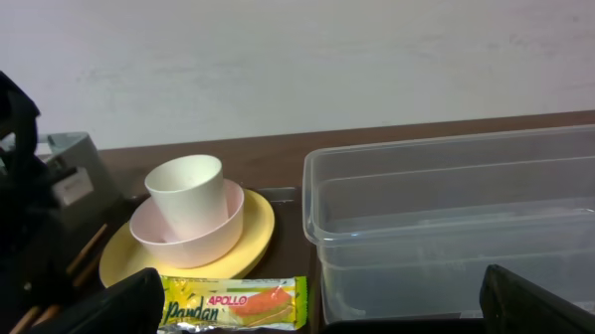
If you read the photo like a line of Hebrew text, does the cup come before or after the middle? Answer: after
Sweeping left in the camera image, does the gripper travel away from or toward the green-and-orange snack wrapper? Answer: toward
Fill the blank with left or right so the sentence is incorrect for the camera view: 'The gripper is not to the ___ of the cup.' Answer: right
